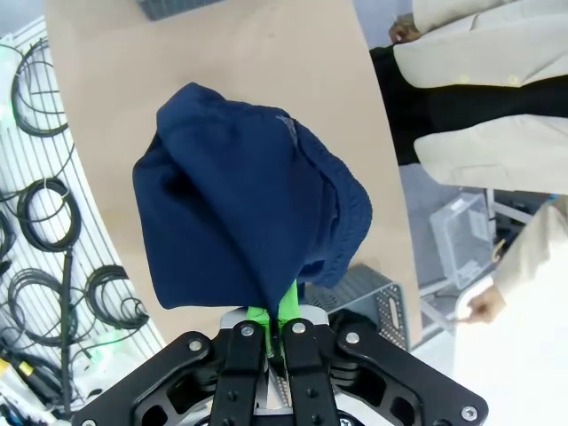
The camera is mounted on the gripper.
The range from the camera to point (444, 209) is 177 cm.
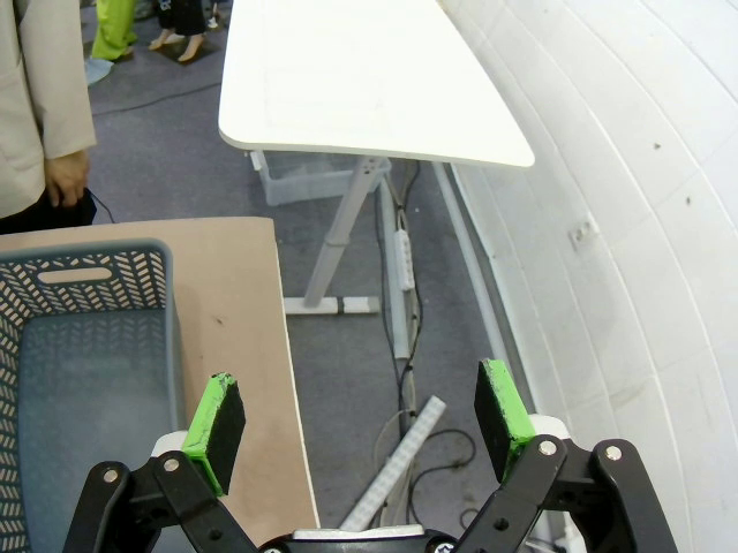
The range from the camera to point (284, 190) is 158 cm.
